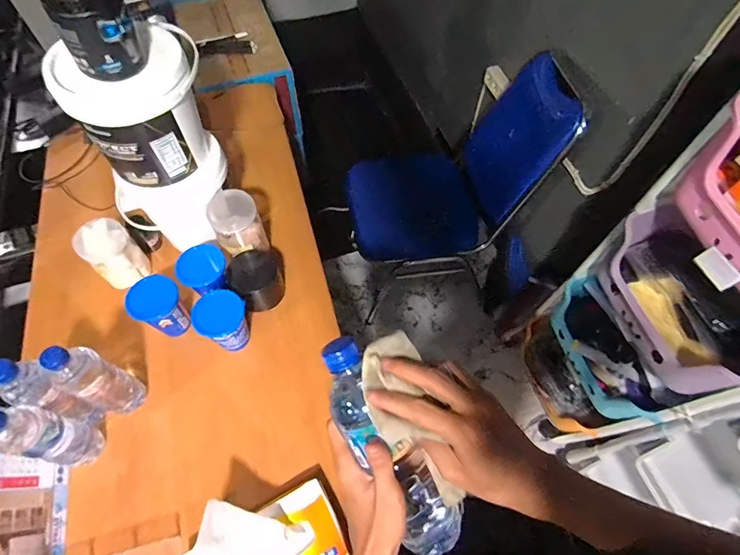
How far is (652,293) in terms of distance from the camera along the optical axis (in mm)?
934

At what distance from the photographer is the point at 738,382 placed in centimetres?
73.5

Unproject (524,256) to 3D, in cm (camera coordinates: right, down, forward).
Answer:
(61.3, -8.4, 169.0)

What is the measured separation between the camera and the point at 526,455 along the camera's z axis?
34.5 cm

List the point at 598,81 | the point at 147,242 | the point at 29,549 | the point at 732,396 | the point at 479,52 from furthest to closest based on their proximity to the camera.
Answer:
the point at 479,52
the point at 598,81
the point at 147,242
the point at 732,396
the point at 29,549

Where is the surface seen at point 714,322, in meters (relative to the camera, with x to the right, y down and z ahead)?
(0.709, 0.093, 0.873)

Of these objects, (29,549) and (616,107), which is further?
(616,107)

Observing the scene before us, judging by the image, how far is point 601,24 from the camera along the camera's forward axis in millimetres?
1193

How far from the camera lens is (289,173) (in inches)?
42.66

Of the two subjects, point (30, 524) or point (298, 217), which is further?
point (298, 217)

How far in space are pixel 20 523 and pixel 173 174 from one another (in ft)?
1.934

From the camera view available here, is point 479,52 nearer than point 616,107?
No

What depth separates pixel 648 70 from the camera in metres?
1.131

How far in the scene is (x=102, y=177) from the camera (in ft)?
3.498

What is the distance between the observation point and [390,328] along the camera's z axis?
174.1 centimetres

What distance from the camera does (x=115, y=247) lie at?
33.15 inches

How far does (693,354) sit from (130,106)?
1.135m

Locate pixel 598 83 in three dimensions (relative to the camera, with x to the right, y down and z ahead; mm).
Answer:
(590, -501, 1095)

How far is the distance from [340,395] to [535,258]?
58.34 inches

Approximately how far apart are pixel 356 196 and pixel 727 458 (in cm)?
128.5

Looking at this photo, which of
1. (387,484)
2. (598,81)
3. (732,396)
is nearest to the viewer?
(387,484)

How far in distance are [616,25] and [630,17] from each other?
0.046m

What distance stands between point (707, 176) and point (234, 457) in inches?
35.48
